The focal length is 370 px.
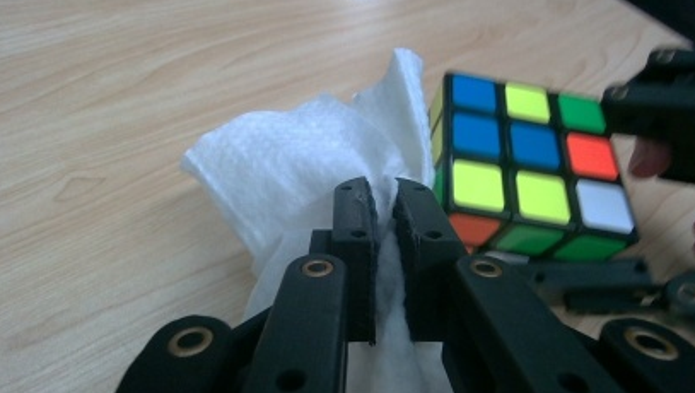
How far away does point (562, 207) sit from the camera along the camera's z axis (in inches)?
4.13

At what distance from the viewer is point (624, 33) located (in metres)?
0.337

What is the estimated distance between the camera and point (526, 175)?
0.359 ft

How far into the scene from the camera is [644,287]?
107 mm

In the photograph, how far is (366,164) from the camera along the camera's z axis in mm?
109

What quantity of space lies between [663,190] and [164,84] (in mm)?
311

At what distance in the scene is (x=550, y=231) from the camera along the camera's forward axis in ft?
0.340

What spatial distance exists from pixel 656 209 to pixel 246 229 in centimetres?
24.1

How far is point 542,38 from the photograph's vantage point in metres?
0.309

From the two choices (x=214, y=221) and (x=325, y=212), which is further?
(x=214, y=221)

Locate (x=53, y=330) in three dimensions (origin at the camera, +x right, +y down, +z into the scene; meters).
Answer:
(-0.110, 0.050, 0.137)

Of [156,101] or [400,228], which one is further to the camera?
[156,101]

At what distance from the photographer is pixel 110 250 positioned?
157 mm

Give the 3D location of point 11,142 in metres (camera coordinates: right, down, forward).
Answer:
(-0.162, -0.026, 0.176)

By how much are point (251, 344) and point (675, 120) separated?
6.26 inches

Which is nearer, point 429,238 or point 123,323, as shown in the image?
point 429,238

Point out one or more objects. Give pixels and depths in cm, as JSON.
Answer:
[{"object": "white tissue", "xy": [291, 164], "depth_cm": 11.4}]

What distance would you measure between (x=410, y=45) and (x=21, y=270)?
0.259 metres
